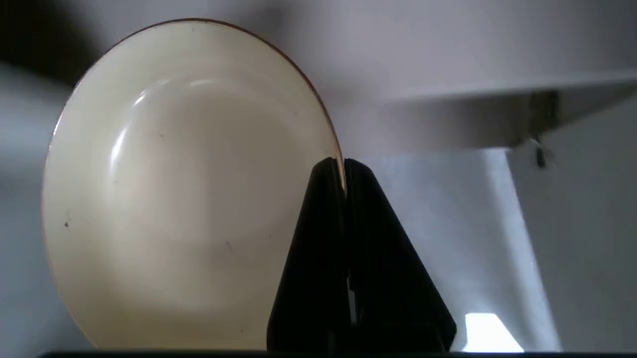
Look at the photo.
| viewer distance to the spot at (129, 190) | 6.2 inches |
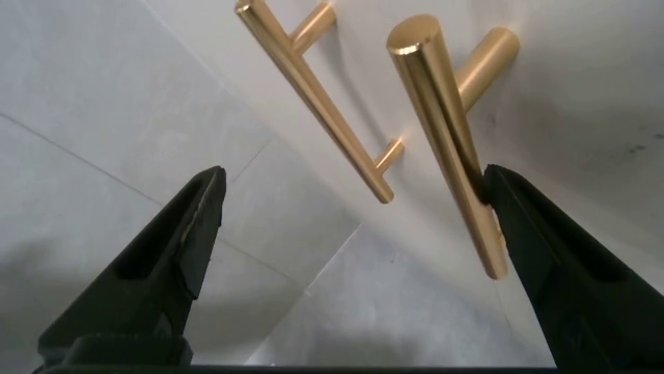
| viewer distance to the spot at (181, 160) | 20.1 inches |
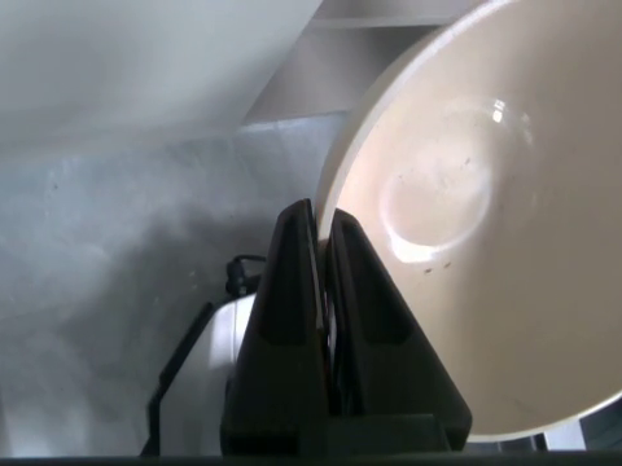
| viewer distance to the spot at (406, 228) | 6.5 inches |
